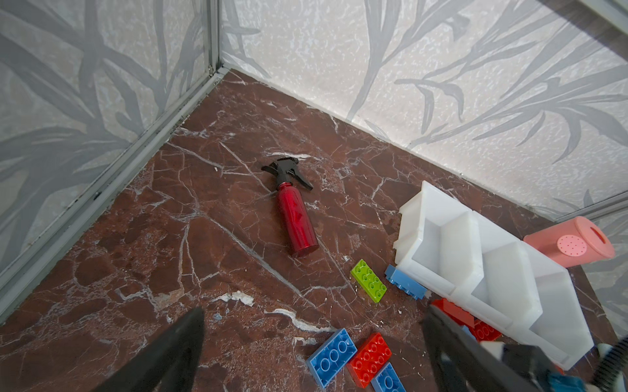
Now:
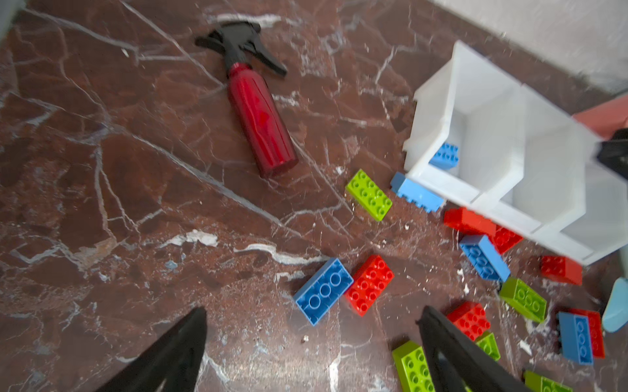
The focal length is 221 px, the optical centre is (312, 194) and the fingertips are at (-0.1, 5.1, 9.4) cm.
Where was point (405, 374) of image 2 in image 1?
out of view
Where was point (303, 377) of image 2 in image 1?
out of view
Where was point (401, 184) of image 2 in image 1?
[392, 273]
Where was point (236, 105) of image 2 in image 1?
[281, 207]
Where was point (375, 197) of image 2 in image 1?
[373, 282]
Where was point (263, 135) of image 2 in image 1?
[296, 227]
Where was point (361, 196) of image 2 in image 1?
[362, 280]
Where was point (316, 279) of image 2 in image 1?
[326, 345]
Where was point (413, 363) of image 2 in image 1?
out of view
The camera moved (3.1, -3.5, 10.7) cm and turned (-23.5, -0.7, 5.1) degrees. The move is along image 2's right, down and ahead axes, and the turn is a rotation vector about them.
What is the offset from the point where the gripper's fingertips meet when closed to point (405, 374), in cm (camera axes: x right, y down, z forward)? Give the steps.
Same point in image 1: out of view, so can't triangulate
Depth by eye ~ 25.7 cm
Right of the camera ~ 10.8 cm
Down from the camera ~ 19.6 cm
From the fingertips = (right, down, depth) - fingertips = (10.8, 19.6, 25.7) - (-0.1, 5.1, 9.4) = (10.9, 14.5, 16.3) cm
Between the fingers? no
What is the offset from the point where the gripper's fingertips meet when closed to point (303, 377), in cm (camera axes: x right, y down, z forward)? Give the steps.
Same point in image 1: out of view, so can't triangulate
Depth by eye ~ 24.2 cm
Right of the camera ~ -1.1 cm
Down from the camera ~ 18.8 cm
From the fingertips = (right, down, depth) - fingertips = (-1.1, 18.8, 24.2) - (-0.1, 5.1, 9.4) = (-1.0, 13.7, 14.8) cm
Between the fingers? no
